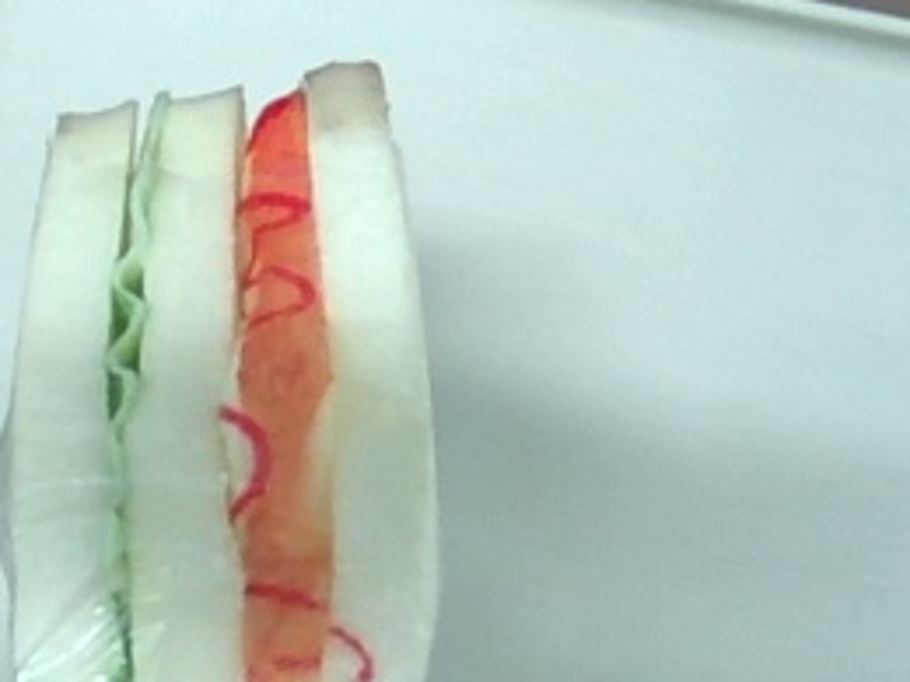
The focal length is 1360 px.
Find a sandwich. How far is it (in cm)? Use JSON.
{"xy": [218, 606], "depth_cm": 13.2}
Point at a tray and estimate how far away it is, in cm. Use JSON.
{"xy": [869, 571], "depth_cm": 32.4}
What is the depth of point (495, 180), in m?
0.305
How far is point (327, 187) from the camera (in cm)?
15.5
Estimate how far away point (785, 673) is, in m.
0.330
